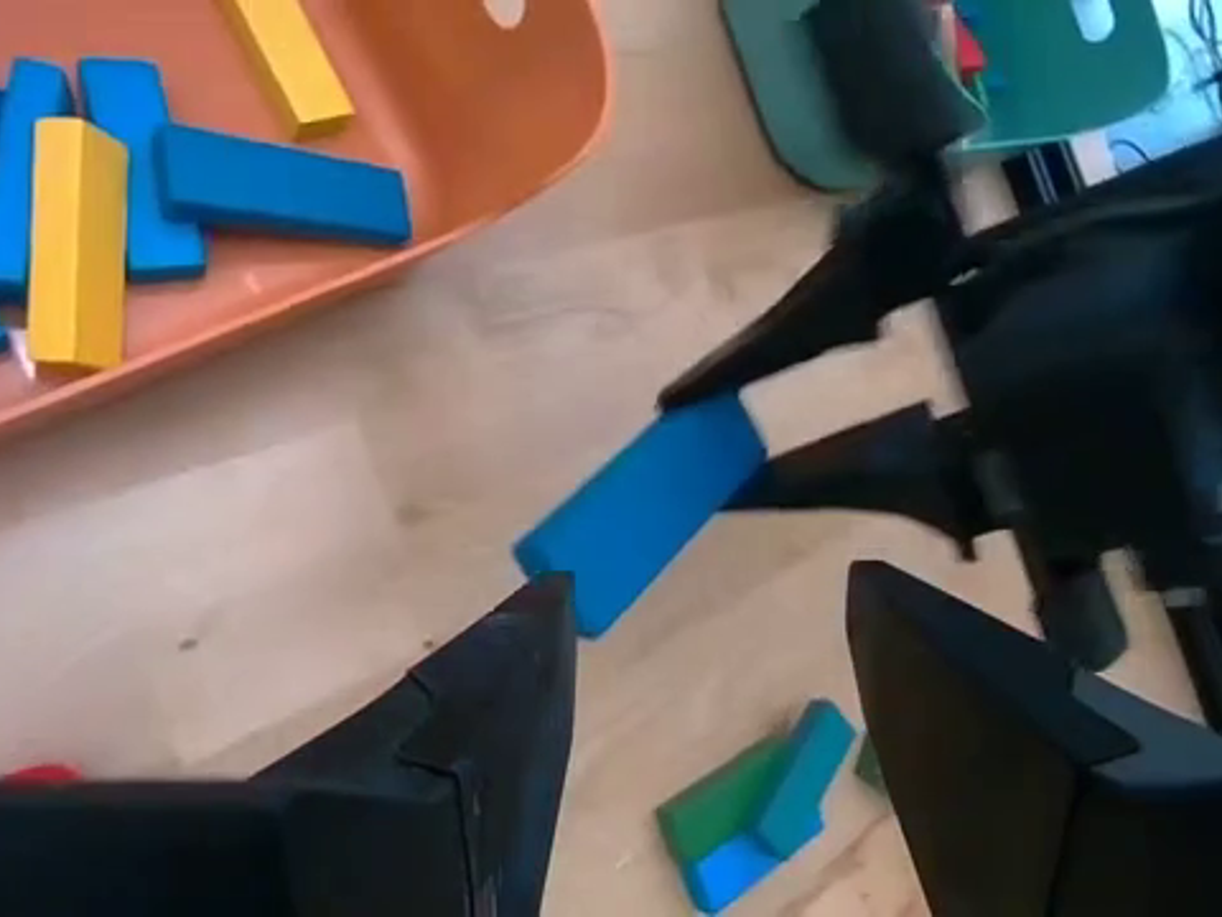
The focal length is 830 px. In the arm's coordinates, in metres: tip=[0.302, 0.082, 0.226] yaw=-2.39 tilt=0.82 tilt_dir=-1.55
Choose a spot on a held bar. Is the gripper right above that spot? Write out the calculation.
Held bar: pixel (642, 510)
Going straight down, the gripper lands at: (282, 641)
Error right in the picture ≈ 0.056 m
Error up in the picture ≈ 0.032 m
Picture right, in the arm's axes = (cos(yaw), sin(yaw)) = (cos(-2.39), sin(-2.39)) = (-0.731, -0.683)
Picture up, in the arm's axes = (-sin(yaw), cos(yaw)) = (0.683, -0.731)
Move = error right × picture right + error up × picture up = 0.056 × (-0.731, -0.683) + 0.032 × (0.683, -0.731) = (-0.019, -0.062) m
New position = tip + move = (0.302, 0.082) + (-0.019, -0.062) = (0.283, 0.020) m
Distance to move = √((-0.019)² + (-0.062)²) = 0.065 m
Lined up (within 0.02 m)? 0.065 ≥ 0.02, so no
